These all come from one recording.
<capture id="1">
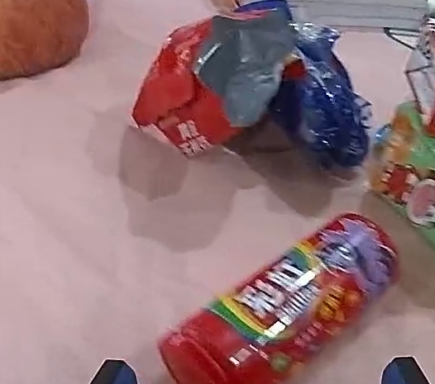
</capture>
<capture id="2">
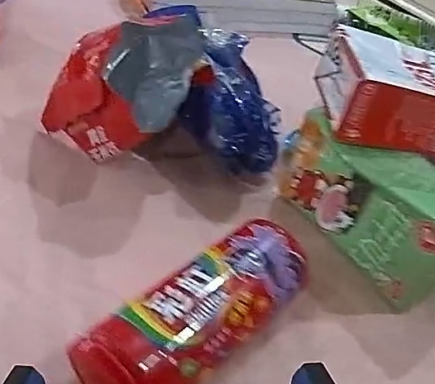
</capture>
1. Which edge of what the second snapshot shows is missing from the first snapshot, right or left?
Right
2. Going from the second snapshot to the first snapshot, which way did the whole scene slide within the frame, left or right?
Right
